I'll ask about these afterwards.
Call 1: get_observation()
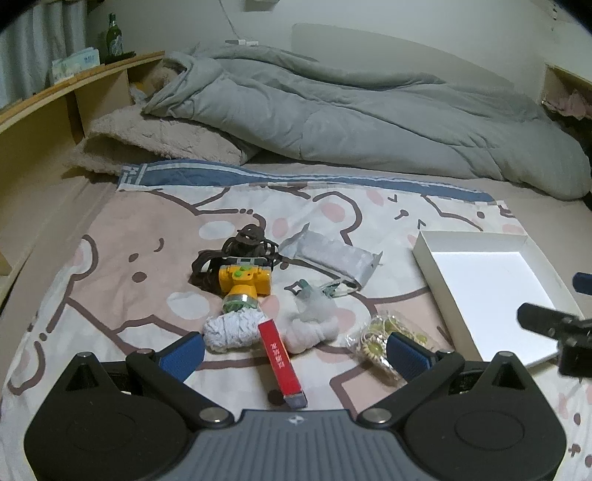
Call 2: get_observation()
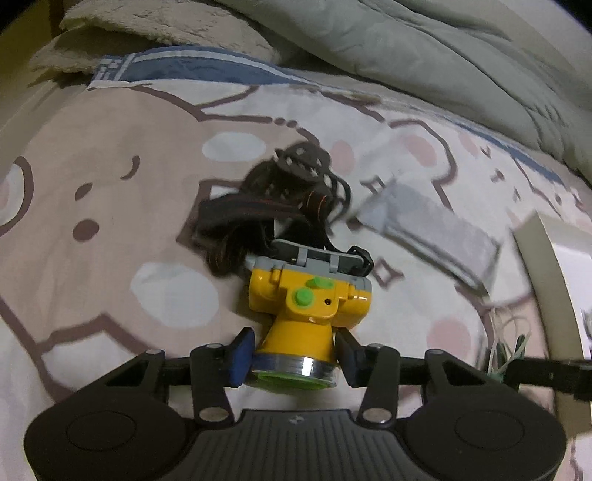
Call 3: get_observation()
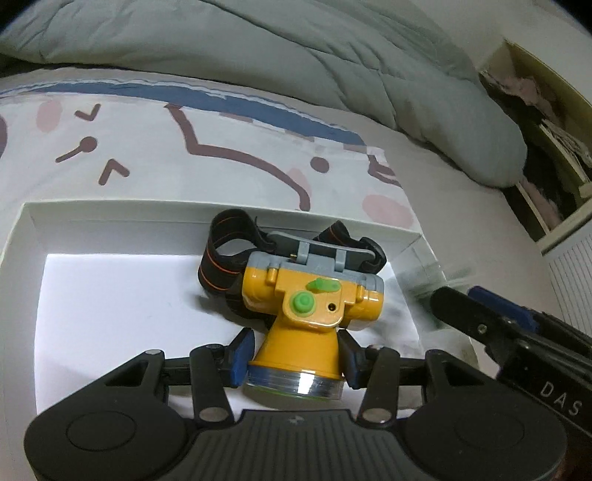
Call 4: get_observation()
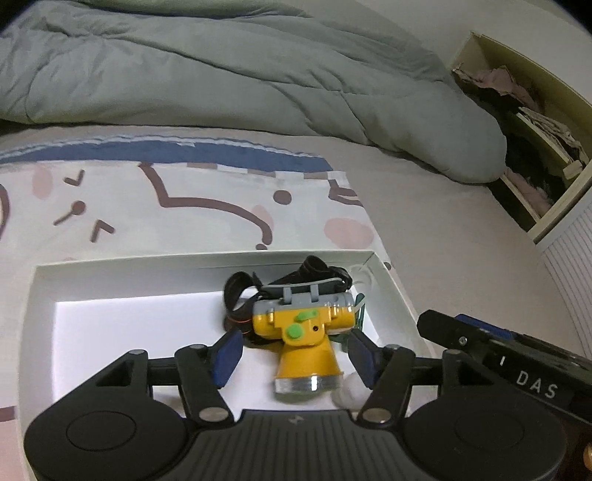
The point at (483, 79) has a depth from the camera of seventy-seven centimetres.
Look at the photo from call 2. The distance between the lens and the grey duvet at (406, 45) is thirty-seven centimetres.
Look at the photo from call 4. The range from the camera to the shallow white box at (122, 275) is eighteen centimetres.
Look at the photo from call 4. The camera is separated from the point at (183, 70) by thirty-five centimetres.
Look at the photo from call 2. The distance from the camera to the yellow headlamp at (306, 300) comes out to fourteen centimetres.
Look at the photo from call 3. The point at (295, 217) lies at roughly eighteen centimetres from the camera.
